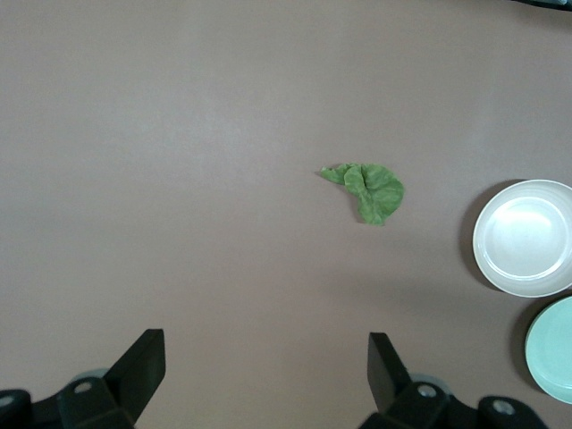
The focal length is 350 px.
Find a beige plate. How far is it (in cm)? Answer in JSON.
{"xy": [525, 237], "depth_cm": 58.8}
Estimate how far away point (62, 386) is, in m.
0.67
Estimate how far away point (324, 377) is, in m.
0.64
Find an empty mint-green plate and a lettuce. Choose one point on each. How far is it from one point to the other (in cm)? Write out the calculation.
Empty mint-green plate: pixel (551, 349), depth ≈ 60.4 cm
Lettuce: pixel (368, 189), depth ≈ 59.3 cm
Gap across the image ≈ 42.8 cm
Depth gap = 60.4 - 59.3 = 1.1 cm
Straight-line distance = sqrt(gap across the image^2 + depth gap^2) = sqrt(42.8^2 + 1.1^2) = 42.8 cm
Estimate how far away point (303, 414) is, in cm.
64.6
